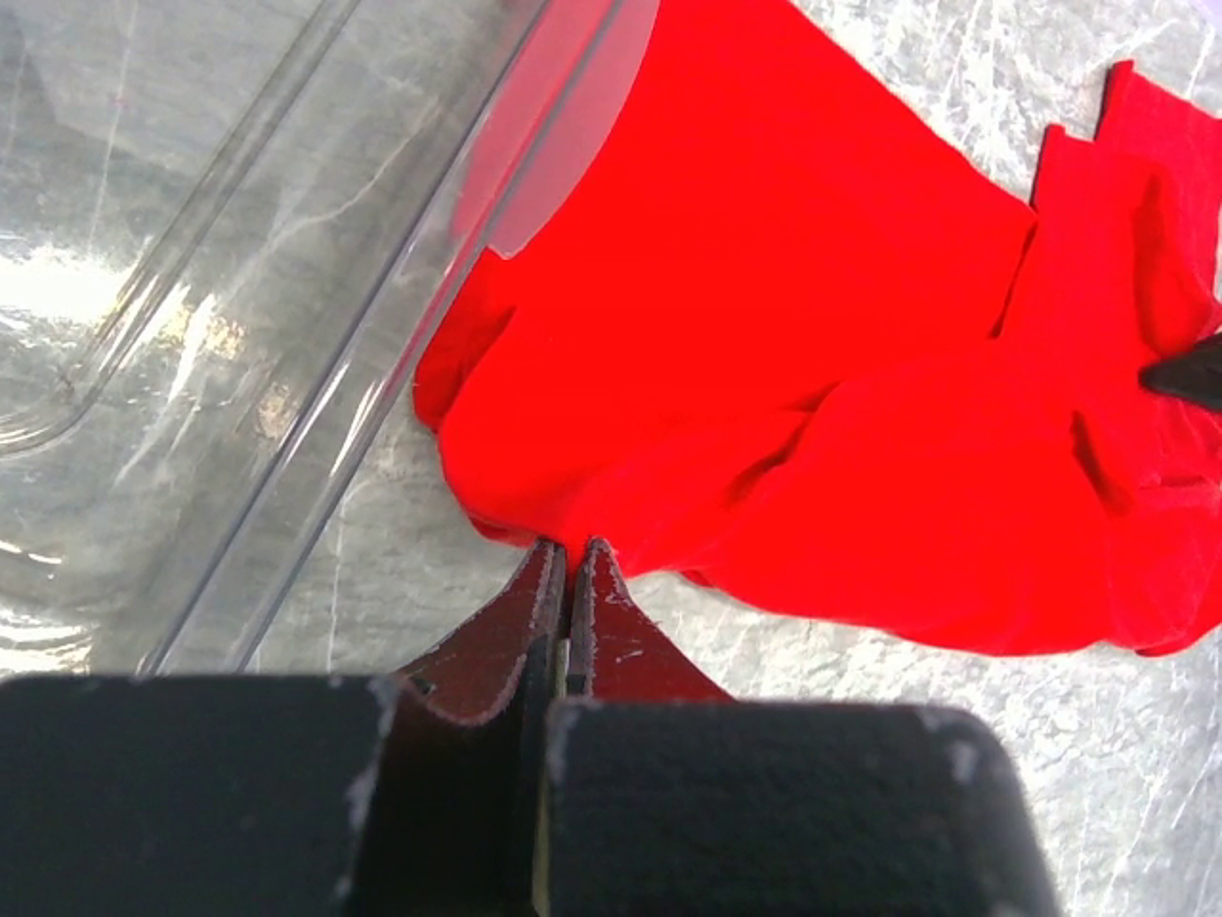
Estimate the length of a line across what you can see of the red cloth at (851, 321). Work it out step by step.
Physical size ~ 25.7 cm
Opposite edges: (796, 614), (894, 98)
Size in the image = sqrt((894 - 796)**2 + (614 - 98)**2) = 525 px
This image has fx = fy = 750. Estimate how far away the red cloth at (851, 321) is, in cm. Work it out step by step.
Distance from the camera = focal length * physical size / size in the image = 750 * 25.7 / 525 = 36.7 cm
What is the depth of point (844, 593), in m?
0.355
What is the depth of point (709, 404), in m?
0.319
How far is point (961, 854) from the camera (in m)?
0.029
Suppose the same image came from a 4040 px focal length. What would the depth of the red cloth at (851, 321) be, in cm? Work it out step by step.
Distance from the camera = focal length * physical size / size in the image = 4040 * 25.7 / 525 = 197.8 cm
